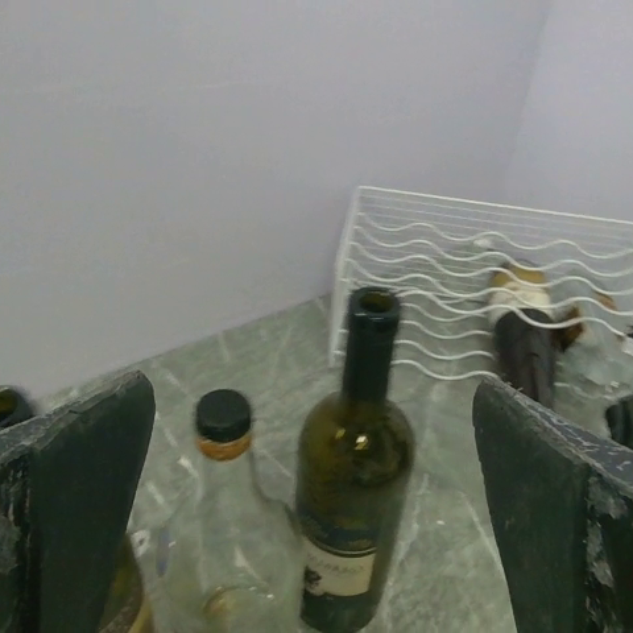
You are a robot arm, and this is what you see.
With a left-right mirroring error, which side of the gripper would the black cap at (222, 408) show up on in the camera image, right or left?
right
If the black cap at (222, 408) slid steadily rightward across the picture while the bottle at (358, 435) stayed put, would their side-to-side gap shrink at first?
yes
